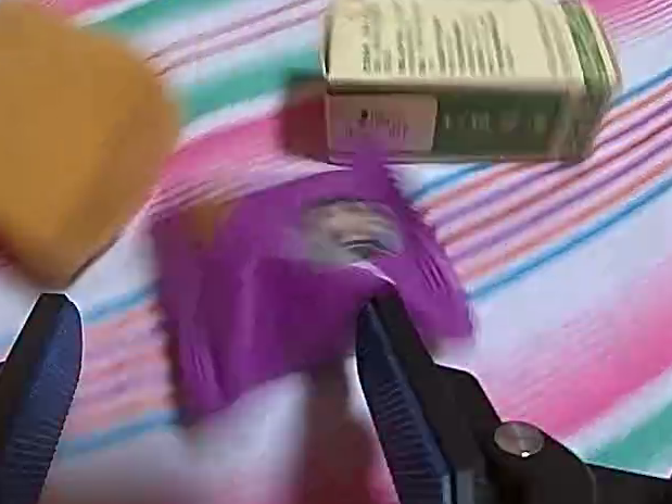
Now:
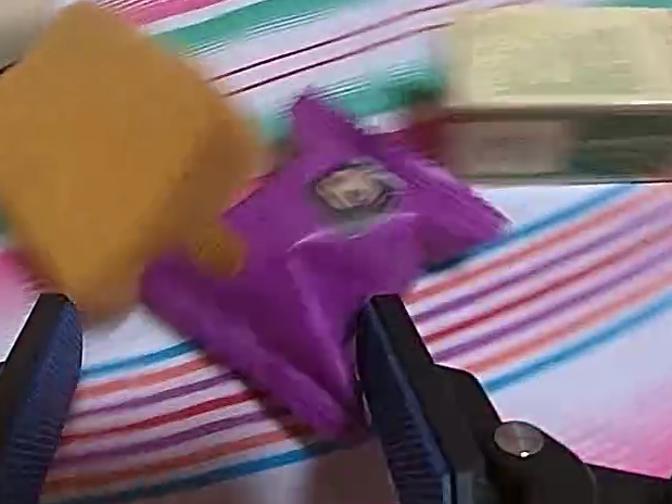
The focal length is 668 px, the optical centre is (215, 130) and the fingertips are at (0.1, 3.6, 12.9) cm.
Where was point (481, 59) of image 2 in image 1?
[362, 40]
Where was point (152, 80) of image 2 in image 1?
[83, 64]
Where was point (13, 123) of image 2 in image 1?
out of view
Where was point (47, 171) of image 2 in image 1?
out of view
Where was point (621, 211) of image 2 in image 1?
[484, 184]
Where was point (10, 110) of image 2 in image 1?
out of view
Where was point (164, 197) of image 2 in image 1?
[99, 171]
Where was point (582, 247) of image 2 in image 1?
[451, 214]
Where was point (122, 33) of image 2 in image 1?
[52, 21]
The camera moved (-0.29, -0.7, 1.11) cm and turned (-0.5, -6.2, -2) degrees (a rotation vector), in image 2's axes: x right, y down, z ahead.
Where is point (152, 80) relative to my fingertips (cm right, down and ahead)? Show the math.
In image 1: (83, 64)
Lens distortion: too large to triangulate
Depth by eye: about 15.1 cm
Right of the camera = (x - centre x) * depth / focal length = (152 - 215) * 15.1 / 668 = -1.4 cm
Down from the camera = (y - centre y) * depth / focal length = (80 - 130) * 15.1 / 668 = -1.1 cm
From the fingertips = (right, down, depth) - fingertips = (-1.4, -1.1, 15.1) - (0.1, 3.6, 12.9) = (-1.5, -4.7, 2.2) cm
Is that point where the fingertips would close? no
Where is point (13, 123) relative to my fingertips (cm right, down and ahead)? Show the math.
In image 1: out of view, so can't triangulate
Depth by eye: about 15.1 cm
Right of the camera = (x - centre x) * depth / focal length = (13 - 215) * 15.1 / 668 = -4.6 cm
Down from the camera = (y - centre y) * depth / focal length = (123 - 130) * 15.1 / 668 = -0.2 cm
From the fingertips = (right, down, depth) - fingertips = (-4.6, -0.2, 15.1) - (0.1, 3.6, 12.9) = (-4.7, -3.8, 2.2) cm
Is that point where the fingertips would close? no
